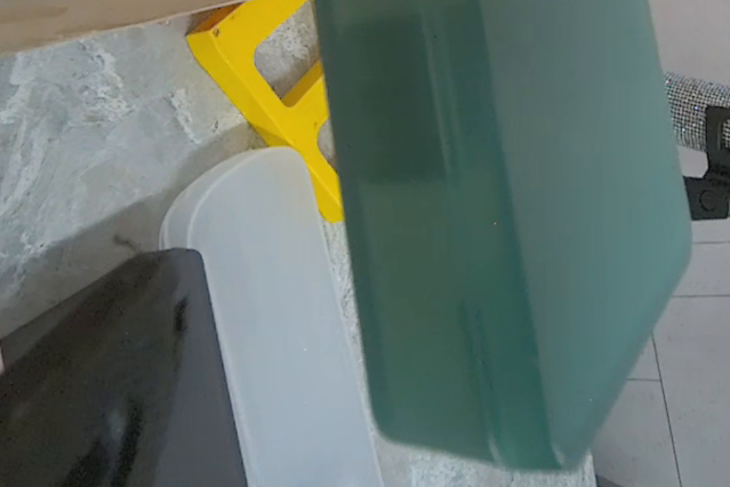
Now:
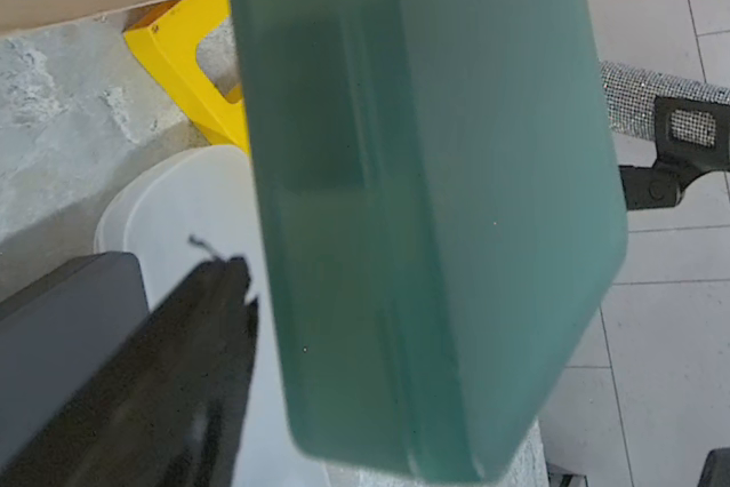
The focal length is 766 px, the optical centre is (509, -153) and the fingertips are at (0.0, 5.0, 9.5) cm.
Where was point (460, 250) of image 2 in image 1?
[535, 244]
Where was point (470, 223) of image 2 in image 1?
[544, 218]
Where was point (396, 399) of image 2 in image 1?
[477, 386]
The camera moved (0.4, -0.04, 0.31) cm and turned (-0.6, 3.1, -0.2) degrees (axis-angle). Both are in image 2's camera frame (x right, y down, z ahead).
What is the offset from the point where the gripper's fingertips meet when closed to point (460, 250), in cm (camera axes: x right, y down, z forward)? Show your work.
Same point in image 1: (535, 244)
Lens distortion: small
Without the rotation = (535, 244) rotated by (0.6, -3.1, 0.2) degrees = (492, 234)
Disparity in x = 492 - 460 = 32 px
Pixels from centre = 492 - 509 = -17 px
Depth = (focal length * move right - pixels from centre * move ahead) / disparity = (766 * 0.4 - (-17) * 0.31) / 32 = (306.4 - (-5.27)) / 32 = 311.67 / 32 = 9.7 cm
Right of the camera: about -0.6 cm
Down from the camera: about 4.8 cm
Offset = (right, down, depth) - fingertips = (-0.6, 4.8, 9.7) - (0.0, 5.0, 9.5) = (-0.6, -0.2, 0.2) cm
Would the fingertips close on that exact spot? yes
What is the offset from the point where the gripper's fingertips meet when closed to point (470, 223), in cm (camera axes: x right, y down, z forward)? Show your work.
Same point in image 1: (544, 218)
Lens distortion: small
Without the rotation = (544, 218) rotated by (0.6, -3.1, 0.2) degrees = (501, 208)
Disparity in x = 501 - 470 = 31 px
Pixels from centre = 501 - 509 = -8 px
Depth = (focal length * move right - pixels from centre * move ahead) / disparity = (766 * 0.4 - (-8) * 0.31) / 31 = (306.4 - (-2.48)) / 31 = 308.88 / 31 = 10.0 cm
Right of the camera: about -0.5 cm
Down from the camera: about 4.5 cm
Offset = (right, down, depth) - fingertips = (-0.5, 4.5, 10.0) - (0.0, 5.0, 9.5) = (-0.5, -0.5, 0.5) cm
Would the fingertips close on that exact spot? maybe
